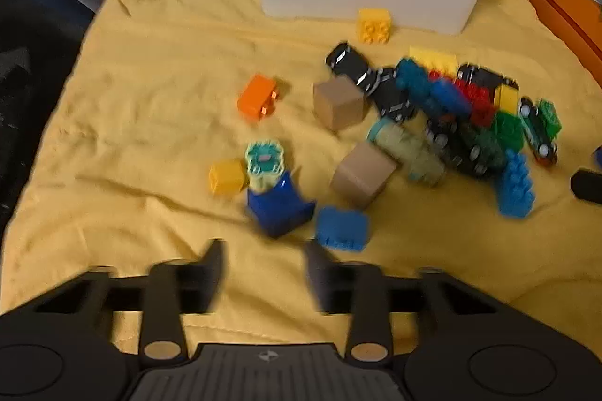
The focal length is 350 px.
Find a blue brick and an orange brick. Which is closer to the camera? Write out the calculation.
Blue brick: pixel (343, 228), depth ≈ 21.1 cm
Orange brick: pixel (259, 95), depth ≈ 27.0 cm
Compare the depths: 21.1 < 27.0
Closer: blue brick
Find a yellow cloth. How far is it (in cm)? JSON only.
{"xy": [170, 97], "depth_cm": 29.2}
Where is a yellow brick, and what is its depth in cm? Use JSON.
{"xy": [373, 25], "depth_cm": 32.1}
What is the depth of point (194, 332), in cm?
18.3
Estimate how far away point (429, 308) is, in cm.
7.4
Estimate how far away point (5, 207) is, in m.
0.45
